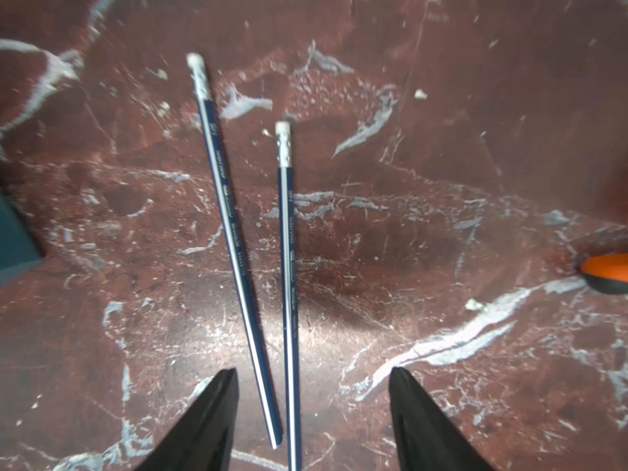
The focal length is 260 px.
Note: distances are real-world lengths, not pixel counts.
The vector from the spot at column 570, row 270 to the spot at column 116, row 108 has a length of 9.4 in.
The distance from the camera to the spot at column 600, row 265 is 4.7 in.
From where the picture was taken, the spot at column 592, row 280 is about 4.8 in away.
